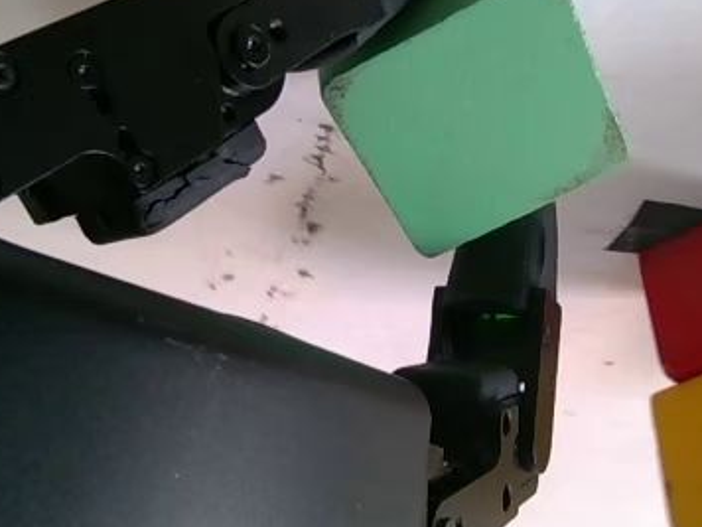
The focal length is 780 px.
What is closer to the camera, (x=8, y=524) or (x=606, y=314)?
(x=8, y=524)

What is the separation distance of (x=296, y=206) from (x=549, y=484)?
270 millimetres

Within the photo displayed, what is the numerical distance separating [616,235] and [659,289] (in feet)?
0.073

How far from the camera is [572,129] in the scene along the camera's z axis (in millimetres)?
126

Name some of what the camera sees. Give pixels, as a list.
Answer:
- green block [476,105]

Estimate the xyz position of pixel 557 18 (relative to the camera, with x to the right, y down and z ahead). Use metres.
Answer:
(0.032, -0.038, 0.117)

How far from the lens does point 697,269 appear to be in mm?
242

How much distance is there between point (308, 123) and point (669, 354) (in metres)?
0.130

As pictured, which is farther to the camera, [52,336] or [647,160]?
[647,160]

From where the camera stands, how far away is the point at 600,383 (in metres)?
0.345

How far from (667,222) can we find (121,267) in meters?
0.195

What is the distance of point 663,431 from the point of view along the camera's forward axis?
9.26 inches

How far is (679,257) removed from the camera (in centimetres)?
24.9

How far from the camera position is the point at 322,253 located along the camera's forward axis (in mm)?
279

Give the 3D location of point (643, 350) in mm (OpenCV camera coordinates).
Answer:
(120, 35, 318)

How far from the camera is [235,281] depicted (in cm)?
29.7

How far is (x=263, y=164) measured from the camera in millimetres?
242
